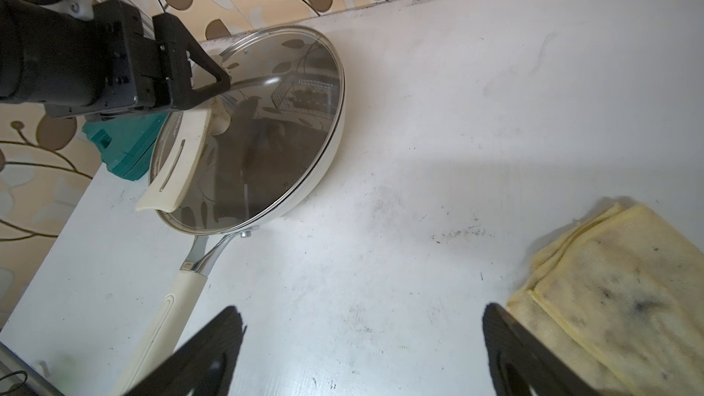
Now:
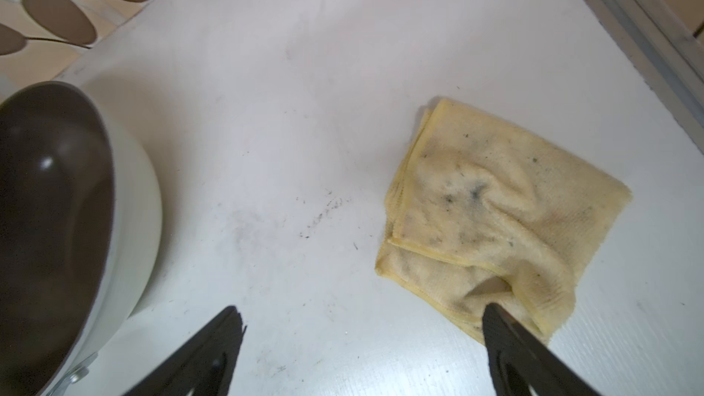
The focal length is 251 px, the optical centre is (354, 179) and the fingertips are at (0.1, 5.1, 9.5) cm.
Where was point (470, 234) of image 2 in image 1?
[618, 338]
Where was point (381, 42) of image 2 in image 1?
[585, 123]
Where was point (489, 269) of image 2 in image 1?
[624, 383]
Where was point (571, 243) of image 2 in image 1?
out of view
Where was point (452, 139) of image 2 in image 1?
[635, 243]
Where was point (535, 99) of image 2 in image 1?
out of view
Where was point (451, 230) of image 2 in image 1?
[598, 322]
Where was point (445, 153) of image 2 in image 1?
[622, 251]
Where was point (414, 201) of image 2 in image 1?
[568, 274]
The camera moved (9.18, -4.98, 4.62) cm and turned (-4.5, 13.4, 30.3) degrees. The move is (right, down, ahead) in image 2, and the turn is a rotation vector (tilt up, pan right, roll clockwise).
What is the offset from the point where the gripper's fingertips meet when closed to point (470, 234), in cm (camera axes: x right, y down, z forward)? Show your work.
Same point in image 1: (618, 338)
Lens distortion: small
Without the rotation = (618, 338) rotated by (4.5, -13.4, -30.3) degrees = (542, 178)
Parallax in x = 542 − 470 = 72 px
Pixels from centre = 542 − 354 = 188 px
Depth = (focal length × move right − pixels from centre × move ahead) ÷ parallax = (251 × 9.18 − 188 × 4.62) ÷ 72 = (2304.18 − 868.56) ÷ 72 = 1435.62 ÷ 72 = 19.9 cm
Right of the camera ≈ 9.2 cm
Down from the camera ≈ 4.1 cm
Offset = (right, down, depth) − fingertips = (9.2, 4.1, 19.9) − (0.1, 5.1, 9.5) = (9.1, -1.0, 10.4) cm
Between the fingers? no
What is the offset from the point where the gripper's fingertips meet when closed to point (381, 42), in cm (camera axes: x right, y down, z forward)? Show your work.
Same point in image 1: (585, 123)
Lens distortion: small
Without the rotation = (585, 123) rotated by (4.5, -13.4, -30.3) degrees = (448, 29)
Parallax in x = 448 − 381 = 67 px
Pixels from centre = 448 − 354 = 94 px
Depth = (focal length × move right − pixels from centre × move ahead) ÷ parallax = (251 × 9.18 − 94 × 4.62) ÷ 67 = (2304.18 − 434.28) ÷ 67 = 1869.9 ÷ 67 = 27.9 cm
Right of the camera ≈ 3.0 cm
Down from the camera ≈ -14.2 cm
Offset = (right, down, depth) − fingertips = (3.0, -14.2, 27.9) − (0.1, 5.1, 9.5) = (2.9, -19.3, 18.4) cm
Between the fingers? no
